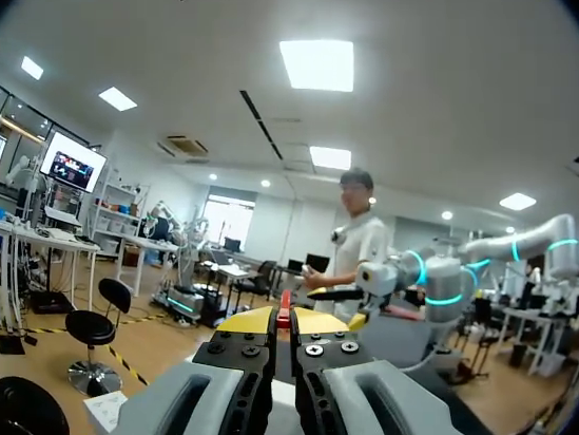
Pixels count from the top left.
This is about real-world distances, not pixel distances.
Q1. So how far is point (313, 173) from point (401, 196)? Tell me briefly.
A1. Straight line: 1.74 m.

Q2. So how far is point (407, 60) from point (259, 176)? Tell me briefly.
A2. Straight line: 3.67 m.

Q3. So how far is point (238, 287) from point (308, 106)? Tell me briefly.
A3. Straight line: 2.52 m.

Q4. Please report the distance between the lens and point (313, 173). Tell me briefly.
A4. Looks like 4.05 m.

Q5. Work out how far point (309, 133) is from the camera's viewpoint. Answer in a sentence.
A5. Point (309, 133) sits about 2.77 m away.

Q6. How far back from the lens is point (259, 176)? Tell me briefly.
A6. Roughly 4.57 m.

